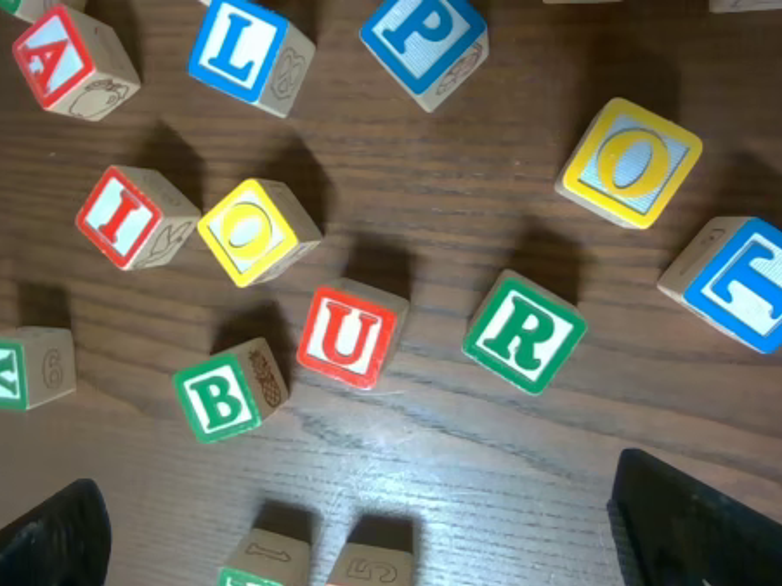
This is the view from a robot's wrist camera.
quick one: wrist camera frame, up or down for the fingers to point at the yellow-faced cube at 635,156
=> Up.
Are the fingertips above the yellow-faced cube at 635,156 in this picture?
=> No.
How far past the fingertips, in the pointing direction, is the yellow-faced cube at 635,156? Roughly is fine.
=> 10 centimetres.
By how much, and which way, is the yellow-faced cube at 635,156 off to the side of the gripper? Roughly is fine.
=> Right by 9 centimetres.
